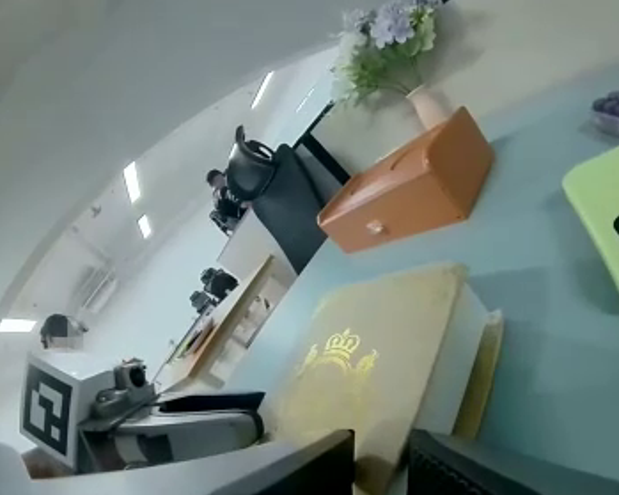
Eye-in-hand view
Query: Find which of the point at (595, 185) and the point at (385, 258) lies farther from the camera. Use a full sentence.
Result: Given the point at (595, 185) and the point at (385, 258), the farther one from the lens is the point at (385, 258).
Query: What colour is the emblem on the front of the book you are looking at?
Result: The emblem is gold.
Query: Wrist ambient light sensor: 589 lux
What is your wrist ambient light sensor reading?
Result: My wrist ambient light sensor reads 589 lux.
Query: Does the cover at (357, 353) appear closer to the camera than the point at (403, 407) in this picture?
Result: No
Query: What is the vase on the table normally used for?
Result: It is normally used for holding and displaying flowers.
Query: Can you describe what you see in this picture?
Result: My gripper is over a pale blue-green tabletop holding a thick book, a box and a vase of flowers, with an office-like room and people in the background.
